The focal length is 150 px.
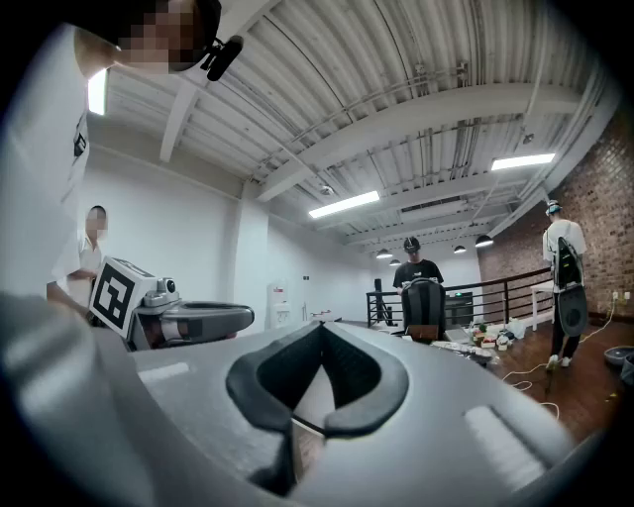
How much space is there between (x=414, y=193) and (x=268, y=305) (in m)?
3.480

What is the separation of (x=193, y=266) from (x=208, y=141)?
1.685m

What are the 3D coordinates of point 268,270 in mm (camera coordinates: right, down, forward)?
(-992, 404, 2647)

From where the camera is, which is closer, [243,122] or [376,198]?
[243,122]

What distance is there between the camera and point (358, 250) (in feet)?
18.858

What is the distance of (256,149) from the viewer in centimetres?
171.8

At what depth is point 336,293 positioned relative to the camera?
167.40 inches

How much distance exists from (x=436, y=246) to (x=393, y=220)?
2363 mm

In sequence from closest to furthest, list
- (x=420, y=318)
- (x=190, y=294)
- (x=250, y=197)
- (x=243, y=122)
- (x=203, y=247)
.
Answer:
(x=420, y=318), (x=243, y=122), (x=190, y=294), (x=203, y=247), (x=250, y=197)

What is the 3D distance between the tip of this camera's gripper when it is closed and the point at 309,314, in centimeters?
352.1

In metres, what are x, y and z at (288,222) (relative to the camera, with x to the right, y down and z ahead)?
(-0.746, -0.587, 3.206)

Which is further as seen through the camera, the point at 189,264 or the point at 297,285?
the point at 297,285

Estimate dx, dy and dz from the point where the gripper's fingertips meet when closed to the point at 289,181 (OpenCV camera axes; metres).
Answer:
(-0.455, -0.997, 1.858)

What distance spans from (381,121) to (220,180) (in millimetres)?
2326

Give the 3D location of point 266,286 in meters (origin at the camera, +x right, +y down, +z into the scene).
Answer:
(-0.989, 0.670, 2.514)

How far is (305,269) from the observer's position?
341.5cm

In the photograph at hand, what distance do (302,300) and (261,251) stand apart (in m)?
1.541

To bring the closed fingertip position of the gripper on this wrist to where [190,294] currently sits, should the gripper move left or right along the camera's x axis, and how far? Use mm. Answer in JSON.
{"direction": "left", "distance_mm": 1690}

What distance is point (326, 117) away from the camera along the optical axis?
137.2 centimetres

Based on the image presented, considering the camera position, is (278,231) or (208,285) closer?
(208,285)

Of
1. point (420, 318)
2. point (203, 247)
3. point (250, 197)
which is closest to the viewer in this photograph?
point (420, 318)

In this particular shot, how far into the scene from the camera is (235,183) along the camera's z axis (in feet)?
7.046

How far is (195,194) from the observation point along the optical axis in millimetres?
1672

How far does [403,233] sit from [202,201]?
4.908 m

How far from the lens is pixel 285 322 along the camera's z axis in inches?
95.34

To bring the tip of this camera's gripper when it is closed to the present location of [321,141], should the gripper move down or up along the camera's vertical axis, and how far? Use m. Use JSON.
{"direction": "up", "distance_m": 1.412}

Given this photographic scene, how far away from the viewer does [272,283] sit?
8.366ft
